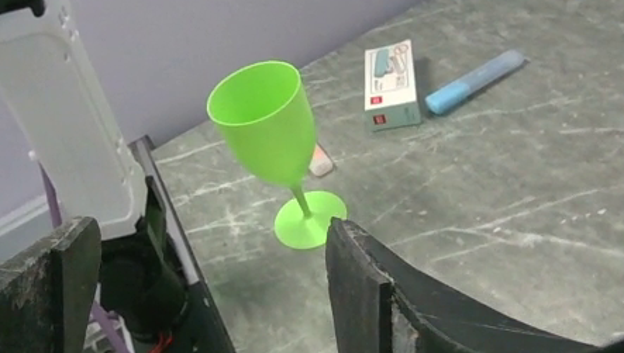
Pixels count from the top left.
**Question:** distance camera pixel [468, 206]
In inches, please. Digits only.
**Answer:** 22.7

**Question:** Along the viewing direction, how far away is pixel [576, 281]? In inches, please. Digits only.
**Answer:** 19.6

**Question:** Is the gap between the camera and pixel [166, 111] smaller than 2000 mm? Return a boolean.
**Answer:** true

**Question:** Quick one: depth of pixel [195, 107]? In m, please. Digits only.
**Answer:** 0.803

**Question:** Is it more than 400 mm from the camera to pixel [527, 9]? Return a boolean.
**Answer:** true

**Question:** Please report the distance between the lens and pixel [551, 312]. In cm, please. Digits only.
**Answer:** 48.4

